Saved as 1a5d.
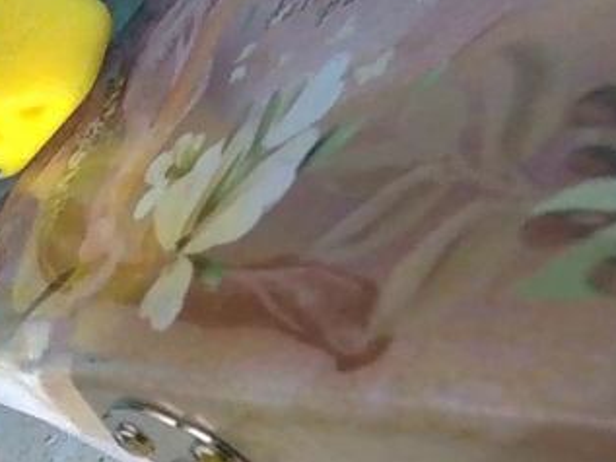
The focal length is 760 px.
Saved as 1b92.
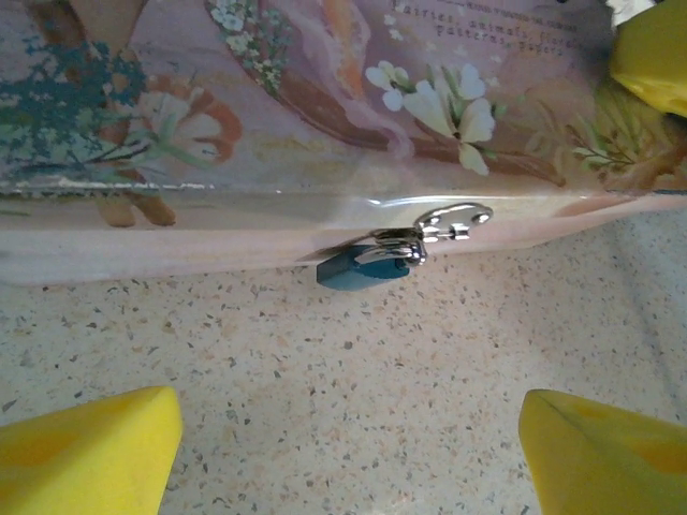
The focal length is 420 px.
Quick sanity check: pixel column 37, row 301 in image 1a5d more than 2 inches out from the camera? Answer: yes
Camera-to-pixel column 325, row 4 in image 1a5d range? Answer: About 3.3 inches.
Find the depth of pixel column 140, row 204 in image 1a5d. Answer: That's 3.6 inches.
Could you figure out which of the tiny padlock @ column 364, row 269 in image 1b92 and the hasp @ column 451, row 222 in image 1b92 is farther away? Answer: The tiny padlock, I'd say.
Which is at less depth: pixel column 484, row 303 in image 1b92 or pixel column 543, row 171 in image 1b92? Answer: Pixel column 543, row 171 in image 1b92 is the nearer one.
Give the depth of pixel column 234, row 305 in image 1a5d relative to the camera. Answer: 2.5 inches.
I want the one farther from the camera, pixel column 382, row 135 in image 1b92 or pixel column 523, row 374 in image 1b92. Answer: That would be pixel column 523, row 374 in image 1b92.
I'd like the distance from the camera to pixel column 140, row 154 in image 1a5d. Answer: I'd say 4.0 inches.
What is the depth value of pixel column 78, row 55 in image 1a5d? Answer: Close to 4.9 inches.
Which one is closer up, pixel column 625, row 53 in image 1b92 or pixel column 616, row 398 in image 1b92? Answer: The closer one is pixel column 625, row 53 in image 1b92.
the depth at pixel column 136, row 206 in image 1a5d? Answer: The camera is 3.6 inches from pixel column 136, row 206 in image 1a5d.
